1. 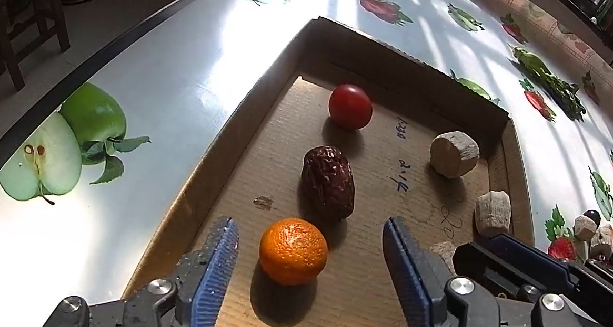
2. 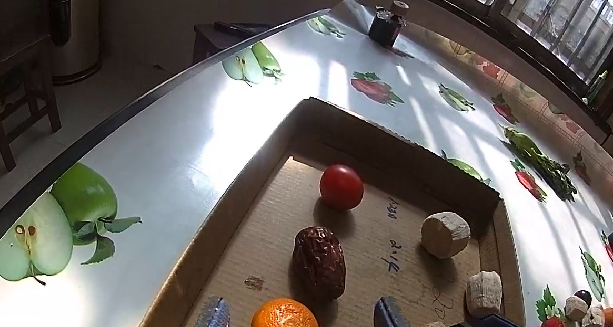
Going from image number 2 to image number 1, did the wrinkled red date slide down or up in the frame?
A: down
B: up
B
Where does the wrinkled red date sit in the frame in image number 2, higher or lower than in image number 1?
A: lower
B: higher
A
